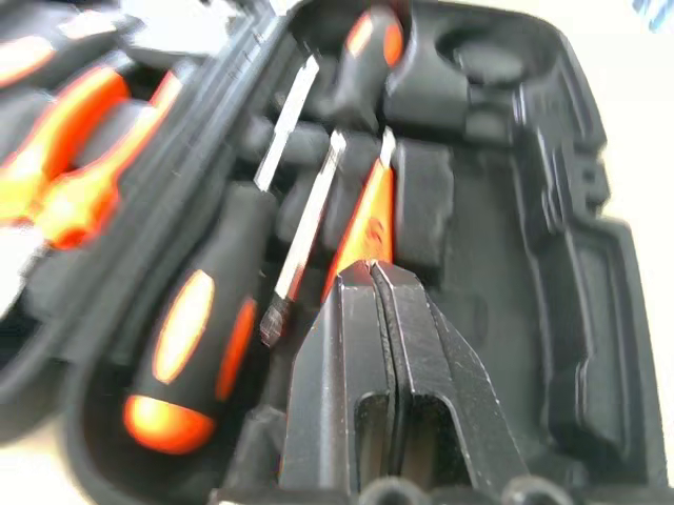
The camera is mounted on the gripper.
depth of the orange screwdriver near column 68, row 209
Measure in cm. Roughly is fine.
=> 13 cm
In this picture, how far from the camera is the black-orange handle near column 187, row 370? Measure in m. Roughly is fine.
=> 0.11 m
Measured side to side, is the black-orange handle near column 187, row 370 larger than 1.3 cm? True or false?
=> True
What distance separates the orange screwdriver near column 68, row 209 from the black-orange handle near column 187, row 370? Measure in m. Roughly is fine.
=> 0.07 m
